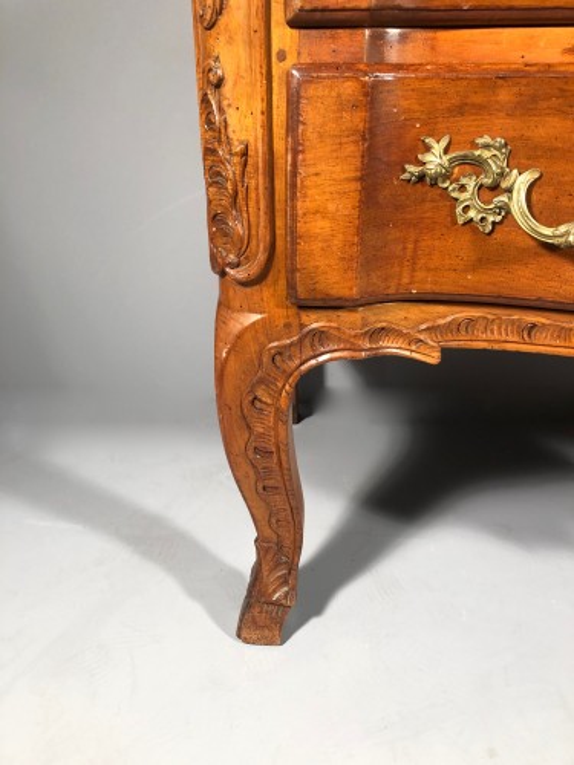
(1) How far away from the viewer does the carved floral ornament at (224,178) sit?
Solution: 1.01 metres.
(2) The spot at pixel (458,490) — depth?
Solution: 1.46 metres.
(3) Quick one: the spot at pixel (427,98) nearer the lens than the carved scroll foot? (Y/N)
Solution: Y.
(4) How far away does the spot at pixel (14,493) sit from the point where this was shot?
Solution: 1.46 metres.
(5) Along the viewing direction, how far away is the spot at pixel (538,499)?
Solution: 1.44 metres.
(6) Estimate, in the real 3D scene, the distance from the carved scroll foot at (262,465) to the carved floral ornament at (224,178).
Solution: 0.24 metres.
